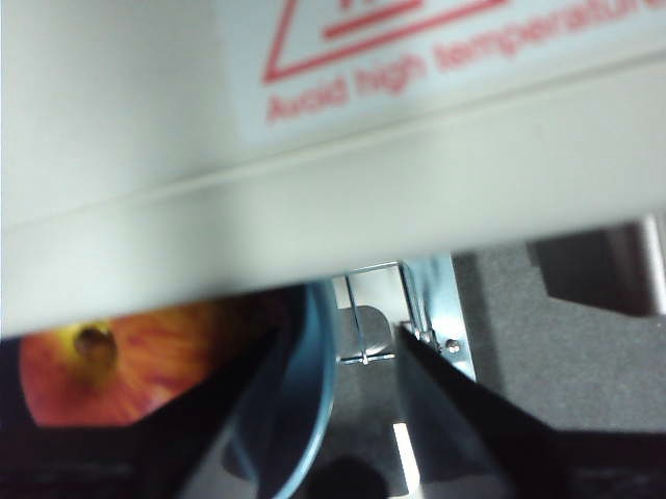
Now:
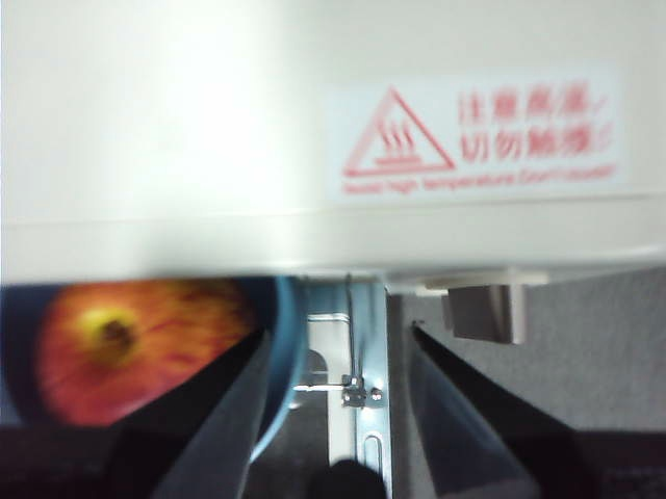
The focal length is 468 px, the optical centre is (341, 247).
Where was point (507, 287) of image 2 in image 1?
[636, 227]
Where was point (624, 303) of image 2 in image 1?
out of view
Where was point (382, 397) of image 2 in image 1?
[461, 349]
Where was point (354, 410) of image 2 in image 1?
hidden
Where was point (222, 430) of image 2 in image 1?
on the gripper
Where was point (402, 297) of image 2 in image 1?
hidden
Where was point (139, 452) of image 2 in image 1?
on the gripper
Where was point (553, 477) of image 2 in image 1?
on the gripper
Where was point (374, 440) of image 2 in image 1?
hidden
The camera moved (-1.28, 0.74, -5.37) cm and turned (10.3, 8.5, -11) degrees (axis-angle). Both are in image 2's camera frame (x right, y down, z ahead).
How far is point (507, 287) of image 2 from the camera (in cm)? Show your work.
Same point in image 1: (636, 227)
Lens distortion: small
Without the rotation = (636, 227) rotated by (-10.3, -8.5, 11) degrees = (542, 357)
Disparity in y = 357 - 287 = 70 px
Pixels from centre = 357 - 247 = 110 px
Depth = (focal length * move down - pixels from centre * move ahead) / disparity = (468 * 0.74 - 110 * (-5.37)) / 70 = (346.32 - (-590.7)) / 70 = 937.02 / 70 = 13.4 cm
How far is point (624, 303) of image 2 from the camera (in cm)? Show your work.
Same point in image 1: out of view, so can't triangulate
Estimated depth ≈ 28.6 cm
